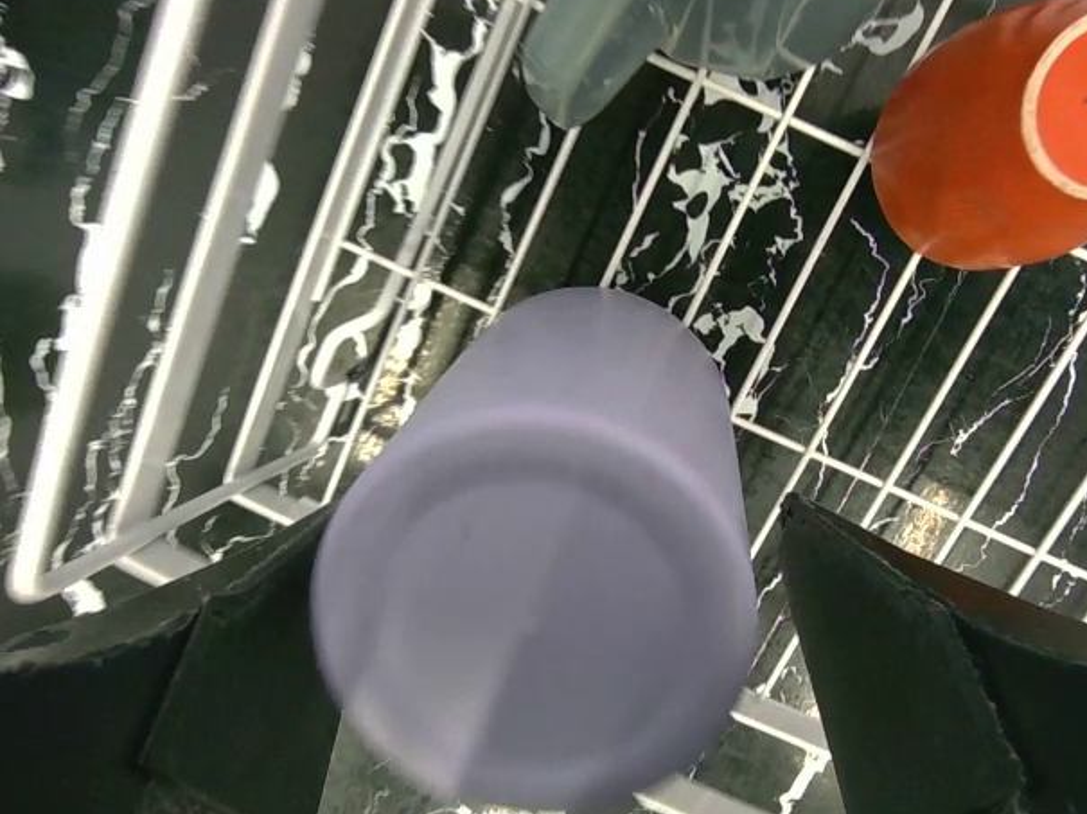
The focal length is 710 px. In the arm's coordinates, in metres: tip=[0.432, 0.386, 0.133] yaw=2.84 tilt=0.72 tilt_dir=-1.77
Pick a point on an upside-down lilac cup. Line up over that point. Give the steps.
Upside-down lilac cup: pixel (539, 595)
Spot straight below the gripper: (573, 514)
Offset right in the image ≈ 0.001 m
Offset up in the image ≈ 0.007 m (measured parallel to the ground, though from here the point appears below the landing spot)
Image right, in the arm's axes = (cos(yaw), sin(yaw)) = (cos(2.84), sin(2.84)) = (-0.955, 0.297)
Image up, in the arm's axes = (-sin(yaw), cos(yaw)) = (-0.297, -0.955)
Move = offset right × image right + offset up × image up = 0.001 × (-0.955, 0.297) + 0.007 × (-0.297, -0.955) = (-0.003, -0.006) m
Target = tip + move = (0.432, 0.386) + (-0.003, -0.006) = (0.429, 0.380) m
Length of the move = √((-0.003)² + (-0.006)²) = 0.007 m
Already lined up (within 0.02 m)? 0.007 < 0.02, so yes
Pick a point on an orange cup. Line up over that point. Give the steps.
Orange cup: pixel (998, 128)
Spot straight below the gripper: (573, 514)
Offset right in the image ≈ 0.090 m
Offset up in the image ≈ 0.080 m
Image right, in the arm's axes = (cos(yaw), sin(yaw)) = (cos(2.84), sin(2.84)) = (-0.955, 0.297)
Image up, in the arm's axes = (-sin(yaw), cos(yaw)) = (-0.297, -0.955)
Move = offset right × image right + offset up × image up = 0.090 × (-0.955, 0.297) + 0.080 × (-0.297, -0.955) = (-0.110, -0.050) m
Target = tip + move = (0.432, 0.386) + (-0.110, -0.050) = (0.322, 0.336) m
Length of the move = √((-0.110)² + (-0.050)²) = 0.121 m
Already lined up (within 0.02 m)? 0.121 ≥ 0.02, so no
